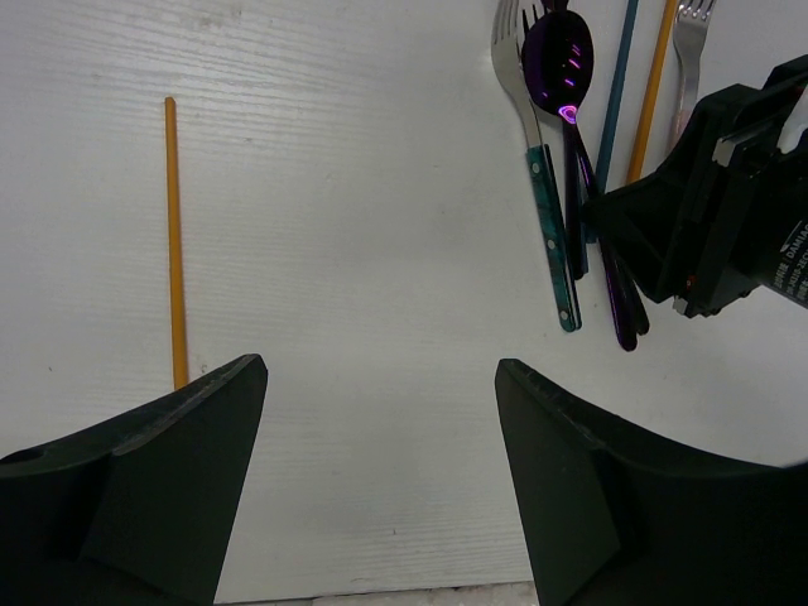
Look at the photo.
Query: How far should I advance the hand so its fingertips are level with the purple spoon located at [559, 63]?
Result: 195 mm.
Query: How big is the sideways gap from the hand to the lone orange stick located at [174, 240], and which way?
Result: Left by 111 mm.
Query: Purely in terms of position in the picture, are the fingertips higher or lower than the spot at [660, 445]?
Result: Higher.
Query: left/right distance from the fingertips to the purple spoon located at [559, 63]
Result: Right by 93 mm.
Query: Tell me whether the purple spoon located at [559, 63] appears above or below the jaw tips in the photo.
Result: Above.
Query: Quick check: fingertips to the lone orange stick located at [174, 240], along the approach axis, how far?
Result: 108 mm.
